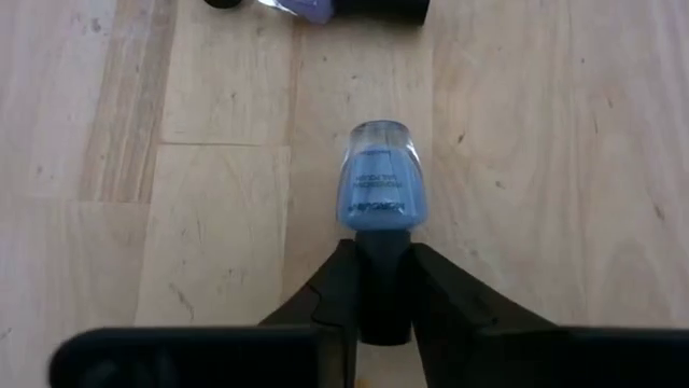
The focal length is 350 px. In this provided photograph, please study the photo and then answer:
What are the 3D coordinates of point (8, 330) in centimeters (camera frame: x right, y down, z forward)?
(-9.8, 3.9, 10.0)

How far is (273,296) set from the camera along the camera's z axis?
0.10 metres

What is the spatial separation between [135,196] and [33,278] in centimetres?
3.8

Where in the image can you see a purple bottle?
[305,9]

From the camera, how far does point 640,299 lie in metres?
0.09

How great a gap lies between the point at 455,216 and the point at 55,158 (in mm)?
123

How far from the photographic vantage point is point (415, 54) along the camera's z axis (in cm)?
10.6

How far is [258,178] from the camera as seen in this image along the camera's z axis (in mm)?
105

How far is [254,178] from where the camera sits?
0.10 meters

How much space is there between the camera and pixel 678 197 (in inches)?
3.76

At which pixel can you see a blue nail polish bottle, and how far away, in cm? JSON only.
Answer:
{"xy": [378, 193], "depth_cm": 8.9}

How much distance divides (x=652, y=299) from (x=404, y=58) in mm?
97

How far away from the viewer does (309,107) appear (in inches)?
4.20

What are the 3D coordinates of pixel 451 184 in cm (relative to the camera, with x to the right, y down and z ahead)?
(3.0, -0.4, 9.9)

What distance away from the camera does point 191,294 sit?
100 millimetres

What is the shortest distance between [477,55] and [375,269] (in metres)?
0.07
